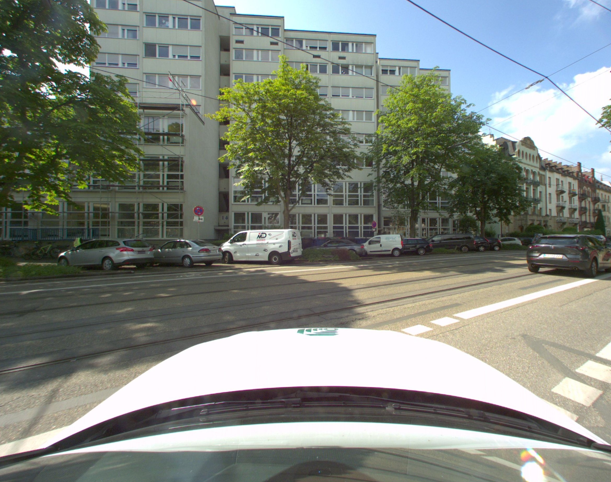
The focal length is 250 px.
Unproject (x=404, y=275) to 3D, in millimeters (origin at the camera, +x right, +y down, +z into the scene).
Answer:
(3464, 1190, 8798)

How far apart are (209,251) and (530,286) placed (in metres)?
12.6

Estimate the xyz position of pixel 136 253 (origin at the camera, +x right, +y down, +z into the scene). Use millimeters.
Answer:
(-7560, 524, 11725)

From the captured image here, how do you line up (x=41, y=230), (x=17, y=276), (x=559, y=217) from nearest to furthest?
(x=17, y=276), (x=41, y=230), (x=559, y=217)

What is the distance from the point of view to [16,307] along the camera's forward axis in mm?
5342

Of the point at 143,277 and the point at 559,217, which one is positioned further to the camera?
the point at 559,217

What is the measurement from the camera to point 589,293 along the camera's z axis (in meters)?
5.94

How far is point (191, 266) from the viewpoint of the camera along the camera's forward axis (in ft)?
42.4

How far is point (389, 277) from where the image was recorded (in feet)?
27.8

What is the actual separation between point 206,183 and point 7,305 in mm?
20314

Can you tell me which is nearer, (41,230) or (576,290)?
(576,290)

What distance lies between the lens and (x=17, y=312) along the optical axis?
16.2 feet

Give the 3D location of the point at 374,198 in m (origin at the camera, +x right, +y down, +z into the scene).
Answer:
(8.24, -4.94, 29.64)

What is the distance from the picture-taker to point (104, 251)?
457 inches

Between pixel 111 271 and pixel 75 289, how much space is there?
11.3ft

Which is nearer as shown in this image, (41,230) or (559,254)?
(559,254)

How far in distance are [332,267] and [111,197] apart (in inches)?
732

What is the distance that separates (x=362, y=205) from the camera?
29.5 meters

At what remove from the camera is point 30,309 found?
201 inches

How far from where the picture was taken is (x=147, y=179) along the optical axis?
66.3ft

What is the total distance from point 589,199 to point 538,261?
89141mm

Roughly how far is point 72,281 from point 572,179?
89.2m

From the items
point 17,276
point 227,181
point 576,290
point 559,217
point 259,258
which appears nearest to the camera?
point 576,290
